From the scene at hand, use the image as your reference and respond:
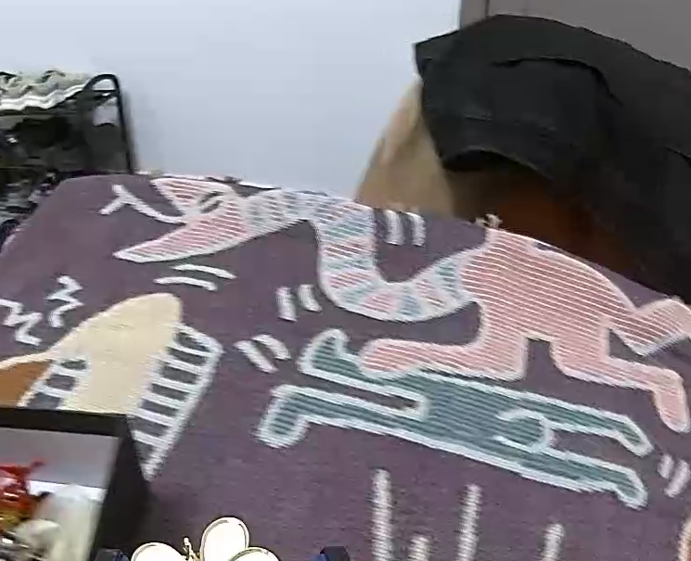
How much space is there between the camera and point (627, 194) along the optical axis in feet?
1.81

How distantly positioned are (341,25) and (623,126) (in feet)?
3.81

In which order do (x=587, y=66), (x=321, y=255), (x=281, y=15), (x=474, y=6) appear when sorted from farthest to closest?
(x=281, y=15), (x=474, y=6), (x=587, y=66), (x=321, y=255)

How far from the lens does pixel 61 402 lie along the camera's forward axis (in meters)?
0.29

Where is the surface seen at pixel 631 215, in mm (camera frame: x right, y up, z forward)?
(303, 83, 552)

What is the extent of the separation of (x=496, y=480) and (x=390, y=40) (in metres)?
1.48

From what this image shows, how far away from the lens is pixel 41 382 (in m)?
0.30

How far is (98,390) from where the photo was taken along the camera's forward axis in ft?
0.98

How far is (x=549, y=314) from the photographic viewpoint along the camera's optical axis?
0.39 m

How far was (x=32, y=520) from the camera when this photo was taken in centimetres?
19.5

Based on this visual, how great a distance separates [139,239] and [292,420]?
0.21 m

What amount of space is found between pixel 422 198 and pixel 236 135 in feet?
4.38

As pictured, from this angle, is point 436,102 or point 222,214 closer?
point 222,214

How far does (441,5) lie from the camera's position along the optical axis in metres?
1.43

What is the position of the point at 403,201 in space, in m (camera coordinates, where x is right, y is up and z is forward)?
(0.061, 0.083, 0.596)

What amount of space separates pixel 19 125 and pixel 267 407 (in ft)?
5.92

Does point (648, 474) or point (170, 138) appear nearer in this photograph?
point (648, 474)

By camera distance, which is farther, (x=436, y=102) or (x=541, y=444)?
(x=436, y=102)

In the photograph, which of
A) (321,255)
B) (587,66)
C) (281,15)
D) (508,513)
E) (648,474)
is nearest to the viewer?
(508,513)

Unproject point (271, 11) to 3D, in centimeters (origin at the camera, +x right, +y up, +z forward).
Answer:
(-16.9, 79.3, 153.3)

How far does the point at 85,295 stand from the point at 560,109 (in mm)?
474

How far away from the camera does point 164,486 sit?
25.4cm

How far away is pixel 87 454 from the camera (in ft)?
0.73
